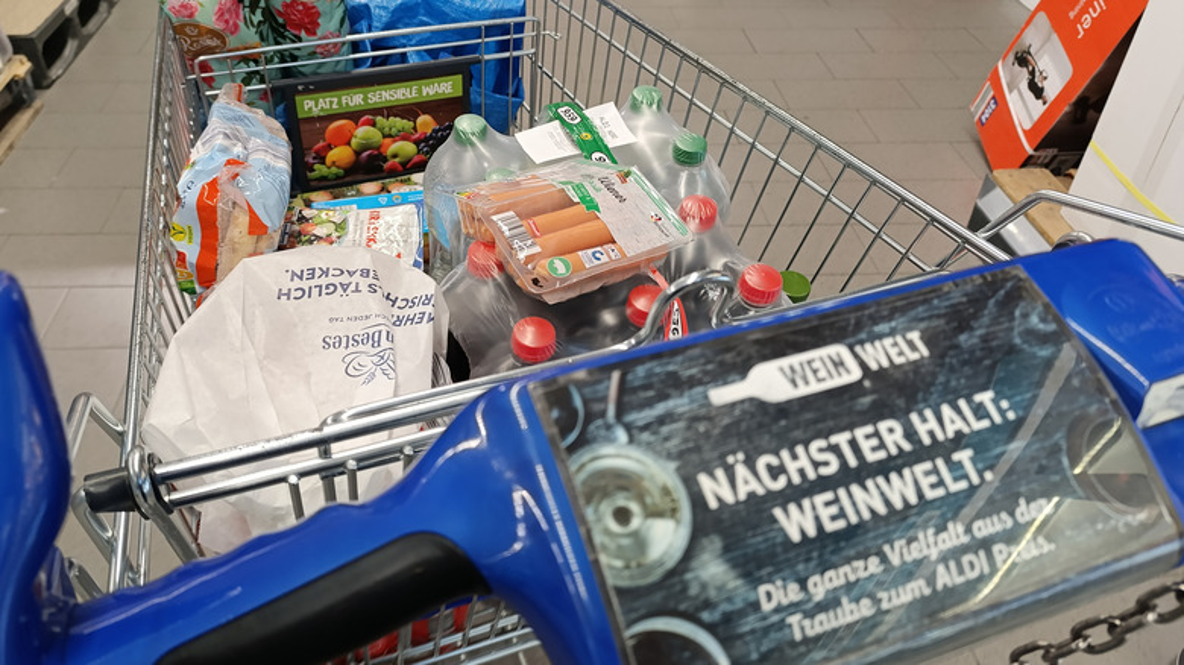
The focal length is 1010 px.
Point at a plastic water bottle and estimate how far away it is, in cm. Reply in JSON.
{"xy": [457, 173], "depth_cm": 100.9}
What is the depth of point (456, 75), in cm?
104.5
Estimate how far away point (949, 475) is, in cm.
49.1
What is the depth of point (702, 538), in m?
0.468
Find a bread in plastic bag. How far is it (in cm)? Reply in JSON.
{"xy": [229, 193], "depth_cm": 88.1}
